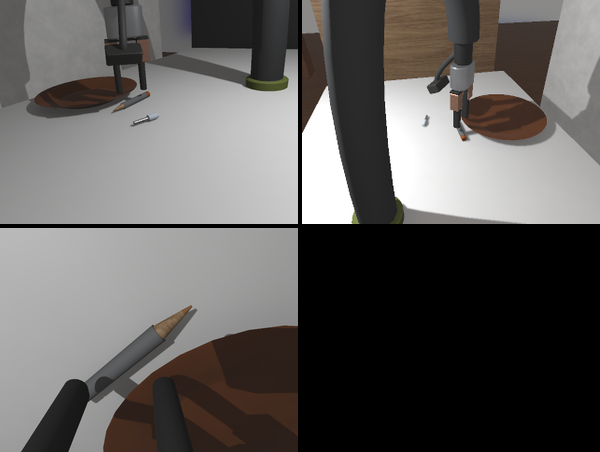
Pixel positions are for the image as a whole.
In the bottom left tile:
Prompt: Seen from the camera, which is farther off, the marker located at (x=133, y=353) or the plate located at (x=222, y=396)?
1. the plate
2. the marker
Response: 1.

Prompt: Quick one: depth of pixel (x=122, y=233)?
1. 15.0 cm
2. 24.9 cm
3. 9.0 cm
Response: 3.

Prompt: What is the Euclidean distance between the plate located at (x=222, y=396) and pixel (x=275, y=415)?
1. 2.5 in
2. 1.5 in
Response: 1.

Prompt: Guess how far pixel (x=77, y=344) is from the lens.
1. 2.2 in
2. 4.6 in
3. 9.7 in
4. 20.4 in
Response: 2.

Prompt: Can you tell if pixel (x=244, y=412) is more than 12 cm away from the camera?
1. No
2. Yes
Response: 2.

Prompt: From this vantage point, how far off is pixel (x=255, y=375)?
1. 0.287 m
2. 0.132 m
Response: 2.

